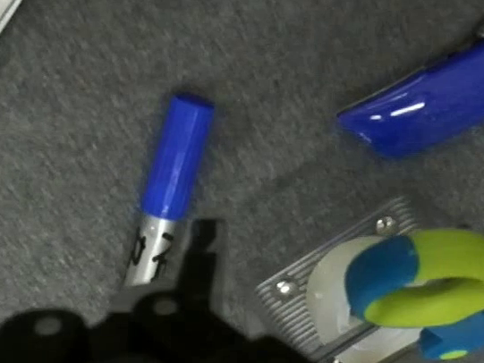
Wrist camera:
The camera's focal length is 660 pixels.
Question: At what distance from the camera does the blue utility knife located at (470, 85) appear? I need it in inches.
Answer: 9.8 in

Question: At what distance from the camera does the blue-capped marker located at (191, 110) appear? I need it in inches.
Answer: 9.0 in

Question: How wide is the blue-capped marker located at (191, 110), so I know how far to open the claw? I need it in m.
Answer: 0.016 m

